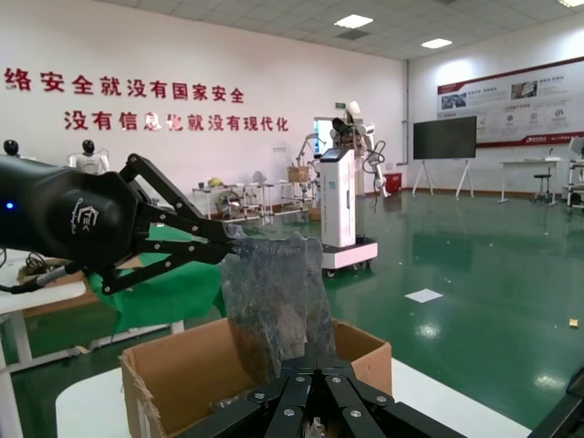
[request] Where in the image do you see a brown box, and how far from the camera (in metres)?
[reply] (182, 366), 0.6 meters
[request] Say the depth of pixel (171, 106). A rough figure will do.
[reply] 5.5 meters.
